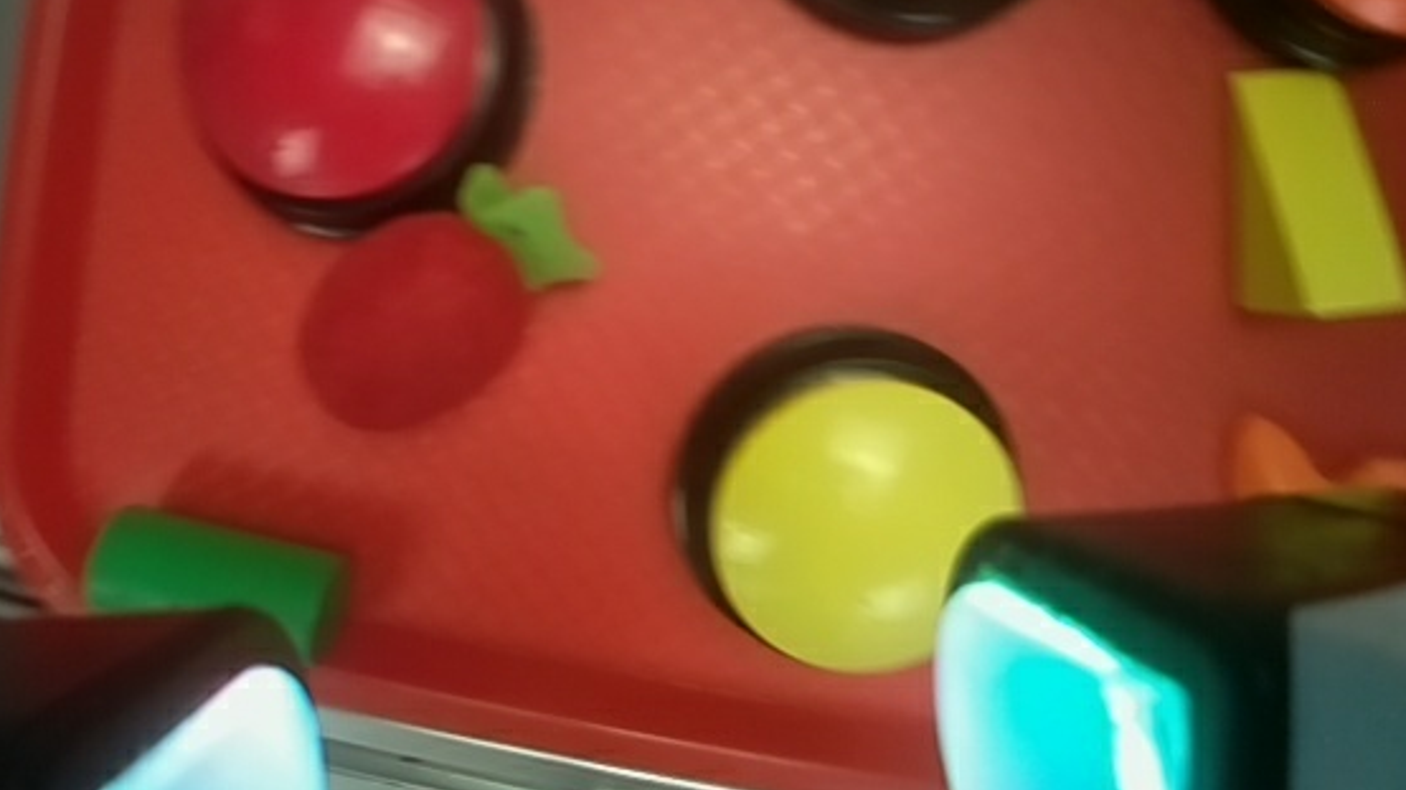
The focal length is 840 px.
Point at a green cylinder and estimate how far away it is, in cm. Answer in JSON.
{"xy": [153, 560], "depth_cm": 19.8}
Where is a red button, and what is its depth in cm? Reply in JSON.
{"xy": [333, 6], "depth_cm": 17.5}
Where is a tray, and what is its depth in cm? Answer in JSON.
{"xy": [1006, 191], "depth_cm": 20.7}
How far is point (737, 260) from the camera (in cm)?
21.1
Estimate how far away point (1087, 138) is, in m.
0.20
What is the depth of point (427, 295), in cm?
17.9
